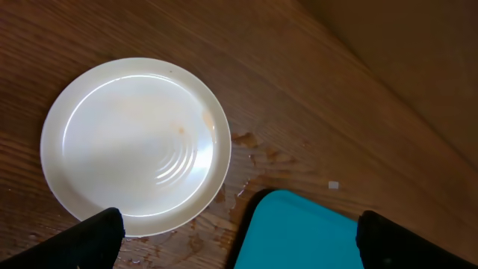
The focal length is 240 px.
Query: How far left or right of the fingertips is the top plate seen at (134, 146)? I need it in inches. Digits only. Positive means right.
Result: -4.6
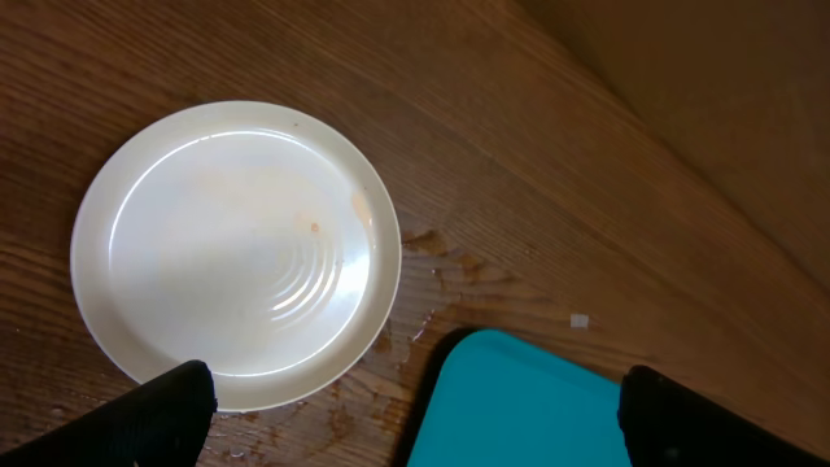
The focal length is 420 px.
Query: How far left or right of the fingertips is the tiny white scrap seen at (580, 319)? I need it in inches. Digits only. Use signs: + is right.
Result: +6.5
